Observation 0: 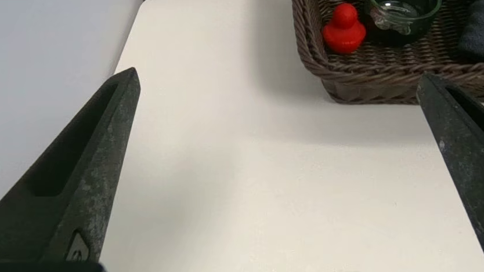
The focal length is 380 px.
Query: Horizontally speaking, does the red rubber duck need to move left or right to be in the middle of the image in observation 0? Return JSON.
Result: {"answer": "left"}
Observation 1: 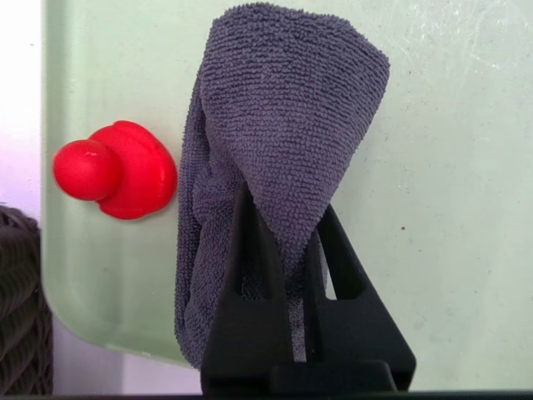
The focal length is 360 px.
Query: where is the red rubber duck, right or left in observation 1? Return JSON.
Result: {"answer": "left"}
